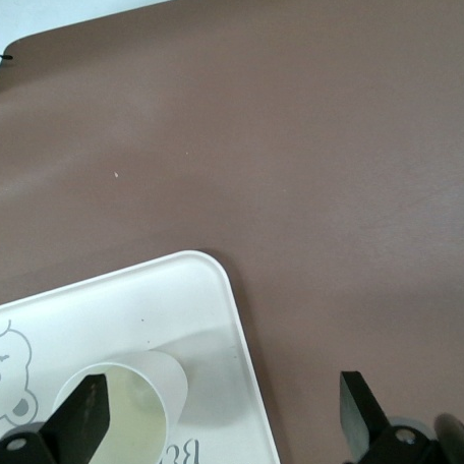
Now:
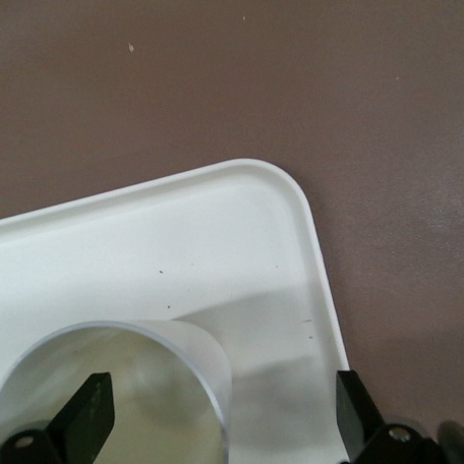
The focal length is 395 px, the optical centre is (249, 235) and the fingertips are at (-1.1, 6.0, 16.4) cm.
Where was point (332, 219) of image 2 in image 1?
[245, 282]
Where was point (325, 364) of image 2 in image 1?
[243, 374]
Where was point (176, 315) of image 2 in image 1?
[152, 347]
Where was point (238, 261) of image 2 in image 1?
[189, 311]
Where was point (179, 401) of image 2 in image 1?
[156, 398]
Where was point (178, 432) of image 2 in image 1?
[156, 417]
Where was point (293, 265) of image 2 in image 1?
[222, 313]
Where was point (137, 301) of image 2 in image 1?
[128, 339]
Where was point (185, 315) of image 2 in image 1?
[158, 347]
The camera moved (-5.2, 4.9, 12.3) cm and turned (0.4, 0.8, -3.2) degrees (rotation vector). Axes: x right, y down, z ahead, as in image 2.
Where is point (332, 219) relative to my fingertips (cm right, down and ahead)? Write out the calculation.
Match in image 1: (245, 282)
Lens distortion: small
Without the rotation = (245, 282) rotated by (-0.4, -0.8, 3.2) degrees = (237, 284)
Shift in x = 237 - 332 = -95 px
Pixels from centre = 237 - 249 = -12 px
Depth = (focal length * move right - pixels from centre * move ahead) / shift = (395 * (-5.2) - (-12) * 12.3) / (-95) = (-2054 - (-147.6)) / (-95) = -1906.4 / (-95) = 20.1 cm
Right of the camera = (x - centre x) * depth / focal length = (332 - 249) * 20.1 / 395 = 4.2 cm
Down from the camera = (y - centre y) * depth / focal length = (219 - 235) * 20.1 / 395 = -0.8 cm
From the fingertips = (right, down, depth) - fingertips = (4.2, -0.8, 20.1) - (-1.1, 6.0, 16.4) = (5.3, -6.8, 3.7) cm
Is that point where the fingertips would close? no
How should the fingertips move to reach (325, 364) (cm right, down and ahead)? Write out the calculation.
Match in image 1: (243, 374)
Lens distortion: small
Without the rotation = (243, 374) rotated by (-0.4, -0.8, 3.2) degrees = (230, 376)
Shift in x = 230 - 325 = -95 px
Pixels from centre = 230 - 249 = -19 px
Depth = (focal length * move right - pixels from centre * move ahead) / shift = (395 * (-5.2) - (-19) * 12.3) / (-95) = (-2054 - (-233.7)) / (-95) = -1820.3 / (-95) = 19.2 cm
Right of the camera = (x - centre x) * depth / focal length = (325 - 249) * 19.2 / 395 = 3.7 cm
Down from the camera = (y - centre y) * depth / focal length = (364 - 235) * 19.2 / 395 = 6.3 cm
From the fingertips = (right, down, depth) - fingertips = (3.7, 6.3, 19.2) - (-1.1, 6.0, 16.4) = (4.8, 0.3, 2.8) cm
Is that point where the fingertips would close? no
